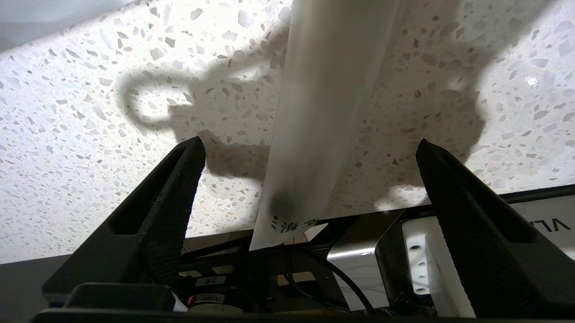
For this image, determine the depth of pixel (81, 158).
14.7 centimetres.
Is the distance from the camera to pixel (327, 283) greater than the distance to pixel (174, 243)? Reply YES or NO.
YES
How far is pixel (260, 59) from where the picture was taken?
Roughly 10.9 centimetres.
Tell me how far into the scene pixel (33, 75) sits, measured from the camera.
It's roughly 11.8 centimetres from the lens.
Pixel (91, 75) from pixel (327, 283), distance?
They're about 32.2 centimetres apart.
Would pixel (91, 75) be more than 20 centimetres from the camera in this shot? Reply YES or NO.
NO
Pixel (174, 243) is how far from pixel (33, 75)?
Close to 9.3 centimetres.
